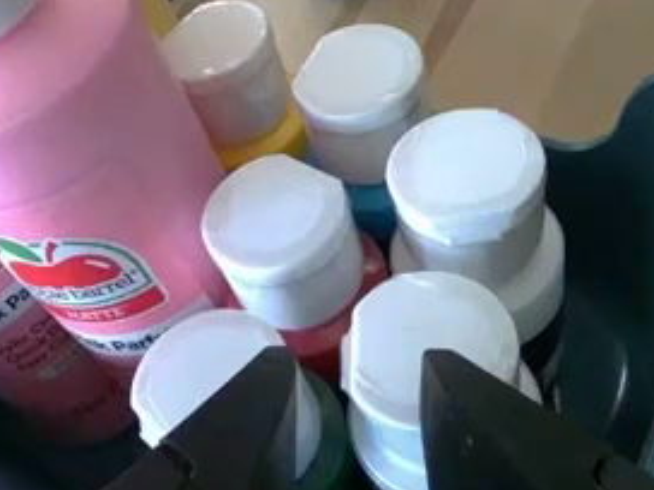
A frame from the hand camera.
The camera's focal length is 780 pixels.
The small white-capped bottles @ (465, 186) appears at a camera distance of 13 centimeters.
The spot at (99, 1) appears at a camera distance of 12 centimeters.
The spot at (472, 229) appears at a camera distance of 13 centimeters.
The spot at (27, 236) appears at a camera distance of 13 centimeters.
The pink bottles @ (37, 162) appears at a camera distance of 12 centimeters.
